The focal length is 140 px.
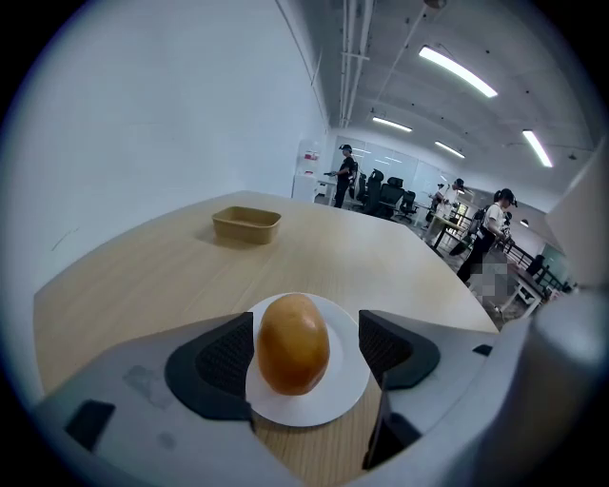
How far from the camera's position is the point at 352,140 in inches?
144.05

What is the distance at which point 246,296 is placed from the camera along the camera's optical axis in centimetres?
18.8

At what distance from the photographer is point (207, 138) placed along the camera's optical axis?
42.4cm

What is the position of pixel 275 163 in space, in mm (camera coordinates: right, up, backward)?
(-252, 671, -1104)

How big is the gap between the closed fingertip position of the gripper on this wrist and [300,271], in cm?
14.8

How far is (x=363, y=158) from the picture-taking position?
12.524 feet

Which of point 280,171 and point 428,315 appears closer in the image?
point 428,315

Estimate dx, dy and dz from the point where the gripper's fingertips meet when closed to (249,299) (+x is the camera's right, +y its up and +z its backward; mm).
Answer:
(-85, -25, -75)

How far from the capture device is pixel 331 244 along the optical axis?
1.202 feet

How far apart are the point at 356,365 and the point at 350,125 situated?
511.3 cm

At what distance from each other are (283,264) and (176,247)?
0.764 ft

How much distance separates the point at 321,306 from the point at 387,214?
233.3 cm

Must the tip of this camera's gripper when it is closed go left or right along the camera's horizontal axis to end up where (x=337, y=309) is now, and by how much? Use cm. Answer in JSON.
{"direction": "right", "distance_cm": 3.6}

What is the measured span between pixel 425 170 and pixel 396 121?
70.23 inches

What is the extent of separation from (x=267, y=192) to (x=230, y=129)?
2.051 ft

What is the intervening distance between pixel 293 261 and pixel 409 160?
17.218 ft

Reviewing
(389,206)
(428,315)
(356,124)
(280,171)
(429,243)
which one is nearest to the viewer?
(428,315)

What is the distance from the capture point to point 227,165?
23.49 inches

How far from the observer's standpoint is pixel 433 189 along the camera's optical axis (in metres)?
3.636

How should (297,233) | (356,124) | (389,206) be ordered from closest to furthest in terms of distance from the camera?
(297,233) < (389,206) < (356,124)

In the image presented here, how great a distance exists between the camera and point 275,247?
311 mm

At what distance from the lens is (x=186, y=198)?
0.431m

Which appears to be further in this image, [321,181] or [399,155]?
[399,155]

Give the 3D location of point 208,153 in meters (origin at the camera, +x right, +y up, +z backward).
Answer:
(-0.391, 0.362, -0.461)

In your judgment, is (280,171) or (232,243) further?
(280,171)

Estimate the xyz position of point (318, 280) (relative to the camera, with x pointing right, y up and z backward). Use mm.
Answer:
(22, -65, -243)

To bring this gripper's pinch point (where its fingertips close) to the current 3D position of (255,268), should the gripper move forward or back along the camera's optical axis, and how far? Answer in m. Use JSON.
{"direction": "forward", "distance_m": 0.132}
